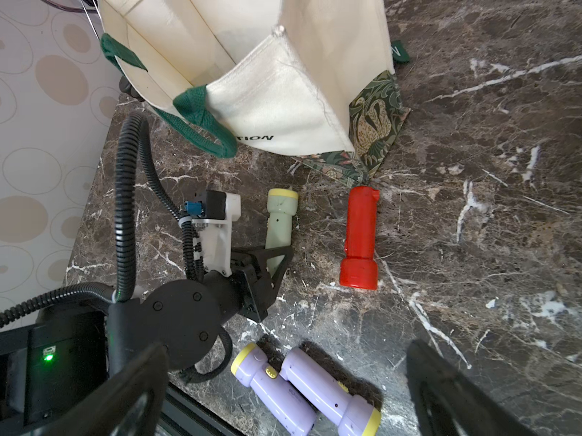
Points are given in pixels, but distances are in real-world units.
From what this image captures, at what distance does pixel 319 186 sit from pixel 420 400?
306mm

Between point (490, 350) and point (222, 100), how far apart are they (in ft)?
1.147

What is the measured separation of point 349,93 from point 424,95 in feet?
0.446

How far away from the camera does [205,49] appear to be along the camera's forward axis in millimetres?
378

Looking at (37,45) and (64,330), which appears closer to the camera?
(64,330)

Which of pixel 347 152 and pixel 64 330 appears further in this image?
pixel 347 152

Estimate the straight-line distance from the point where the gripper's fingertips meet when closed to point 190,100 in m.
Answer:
0.178

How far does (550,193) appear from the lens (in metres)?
0.267

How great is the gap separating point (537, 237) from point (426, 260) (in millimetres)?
107

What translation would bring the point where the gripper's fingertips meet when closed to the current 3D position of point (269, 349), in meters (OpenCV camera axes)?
(-0.031, 0.131, 0.264)

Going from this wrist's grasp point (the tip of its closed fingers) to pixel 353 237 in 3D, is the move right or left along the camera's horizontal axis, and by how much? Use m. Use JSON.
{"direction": "right", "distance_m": 0.078}

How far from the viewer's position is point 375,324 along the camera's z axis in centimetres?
31.1

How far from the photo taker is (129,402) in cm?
7.4

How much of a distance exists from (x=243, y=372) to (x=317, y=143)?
0.944 ft

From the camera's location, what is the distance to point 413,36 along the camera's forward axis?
358mm

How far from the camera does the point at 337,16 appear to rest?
7.99 inches

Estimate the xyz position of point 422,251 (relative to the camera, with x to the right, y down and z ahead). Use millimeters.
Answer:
(162, 38, 305)

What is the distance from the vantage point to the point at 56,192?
618 mm

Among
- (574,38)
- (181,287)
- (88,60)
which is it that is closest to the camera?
(181,287)

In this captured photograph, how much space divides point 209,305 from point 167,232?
35.4cm

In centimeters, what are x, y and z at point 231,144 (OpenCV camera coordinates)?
(-6.1, -6.9, 24.5)

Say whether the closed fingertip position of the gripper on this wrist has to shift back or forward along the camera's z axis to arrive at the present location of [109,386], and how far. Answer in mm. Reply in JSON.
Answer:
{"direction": "back", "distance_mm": 25}

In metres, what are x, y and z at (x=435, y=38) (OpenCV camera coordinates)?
(0.203, -0.235, 0.345)

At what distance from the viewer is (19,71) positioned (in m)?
0.532

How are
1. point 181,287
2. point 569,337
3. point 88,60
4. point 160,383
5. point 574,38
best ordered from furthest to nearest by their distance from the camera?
point 88,60 > point 574,38 > point 569,337 > point 181,287 > point 160,383

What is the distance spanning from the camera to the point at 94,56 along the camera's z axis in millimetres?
649

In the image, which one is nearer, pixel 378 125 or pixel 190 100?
pixel 190 100
